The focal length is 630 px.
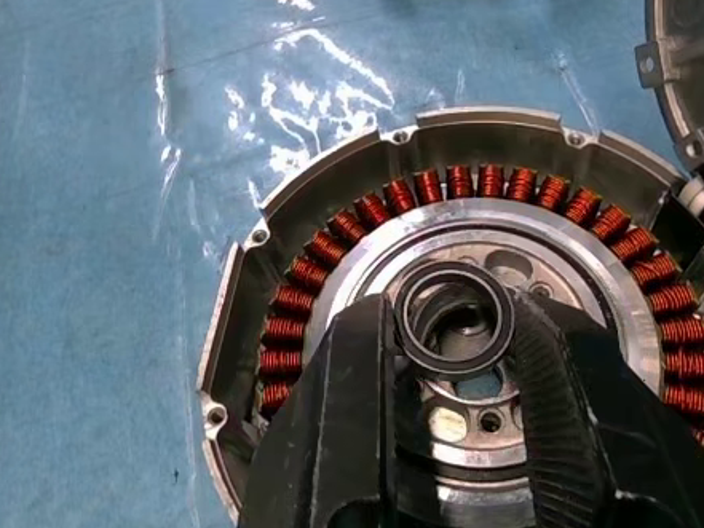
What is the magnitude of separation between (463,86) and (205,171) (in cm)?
7.3

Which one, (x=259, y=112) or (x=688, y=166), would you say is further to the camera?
(x=259, y=112)

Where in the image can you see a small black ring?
(423, 348)

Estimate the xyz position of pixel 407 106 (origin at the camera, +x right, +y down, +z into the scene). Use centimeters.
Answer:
(1.5, -4.2, 16.8)

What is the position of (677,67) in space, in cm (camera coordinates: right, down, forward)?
(5.6, -3.4, 10.4)

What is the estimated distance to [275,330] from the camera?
113mm

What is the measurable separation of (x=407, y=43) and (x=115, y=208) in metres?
0.093

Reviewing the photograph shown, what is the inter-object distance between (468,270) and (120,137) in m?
0.122

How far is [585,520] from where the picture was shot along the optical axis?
6.3 cm

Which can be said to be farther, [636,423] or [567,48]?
[567,48]

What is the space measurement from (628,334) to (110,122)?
0.153 m

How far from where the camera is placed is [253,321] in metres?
0.115

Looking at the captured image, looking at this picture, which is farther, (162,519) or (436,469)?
(162,519)

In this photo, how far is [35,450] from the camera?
142mm

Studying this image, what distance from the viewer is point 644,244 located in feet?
0.363

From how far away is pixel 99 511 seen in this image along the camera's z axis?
133 mm

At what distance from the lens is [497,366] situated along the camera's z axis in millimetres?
98

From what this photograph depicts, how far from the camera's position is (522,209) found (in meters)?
0.117
